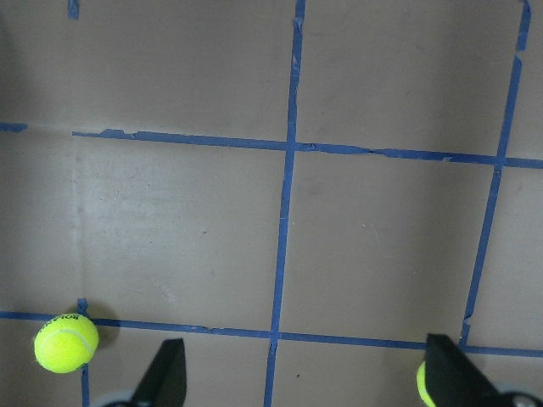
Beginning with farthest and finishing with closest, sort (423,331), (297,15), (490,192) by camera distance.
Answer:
(423,331) > (490,192) > (297,15)

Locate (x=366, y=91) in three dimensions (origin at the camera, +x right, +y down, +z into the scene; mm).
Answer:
(101, -123, 432)

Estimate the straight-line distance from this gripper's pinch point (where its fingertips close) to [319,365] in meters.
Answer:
0.381

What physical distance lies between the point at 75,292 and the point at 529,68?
0.588 metres

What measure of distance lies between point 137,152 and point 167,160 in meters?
0.035

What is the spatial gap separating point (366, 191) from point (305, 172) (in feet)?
0.240

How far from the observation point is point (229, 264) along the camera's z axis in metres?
0.480

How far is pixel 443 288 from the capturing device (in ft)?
1.575

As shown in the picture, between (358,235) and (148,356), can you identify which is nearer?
(358,235)

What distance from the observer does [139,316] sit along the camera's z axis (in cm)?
49.8

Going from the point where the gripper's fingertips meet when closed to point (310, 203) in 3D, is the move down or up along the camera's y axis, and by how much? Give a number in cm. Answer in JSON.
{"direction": "up", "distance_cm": 5.8}

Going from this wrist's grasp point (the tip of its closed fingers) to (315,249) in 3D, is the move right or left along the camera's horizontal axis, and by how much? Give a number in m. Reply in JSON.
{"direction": "right", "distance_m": 0.038}

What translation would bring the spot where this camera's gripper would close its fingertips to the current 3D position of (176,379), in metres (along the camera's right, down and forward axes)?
(-0.044, 0.002, -0.027)

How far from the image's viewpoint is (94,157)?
1.491ft

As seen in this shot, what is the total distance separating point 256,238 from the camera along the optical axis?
1.547ft

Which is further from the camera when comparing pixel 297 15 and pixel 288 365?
pixel 288 365

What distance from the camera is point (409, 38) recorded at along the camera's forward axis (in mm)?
419

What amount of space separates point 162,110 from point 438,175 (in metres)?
0.320

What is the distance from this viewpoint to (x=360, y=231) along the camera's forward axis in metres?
0.467

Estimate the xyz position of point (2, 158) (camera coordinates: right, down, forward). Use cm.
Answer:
(-31.6, -5.3, 45.7)

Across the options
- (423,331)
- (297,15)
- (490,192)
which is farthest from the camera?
(423,331)

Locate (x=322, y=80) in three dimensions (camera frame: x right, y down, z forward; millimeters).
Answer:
(54, -135, 430)

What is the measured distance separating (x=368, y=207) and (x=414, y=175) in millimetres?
63

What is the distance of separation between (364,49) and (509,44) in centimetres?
15.4

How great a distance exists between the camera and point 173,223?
1.542 ft

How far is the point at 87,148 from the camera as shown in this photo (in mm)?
453

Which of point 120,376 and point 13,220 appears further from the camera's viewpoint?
point 120,376
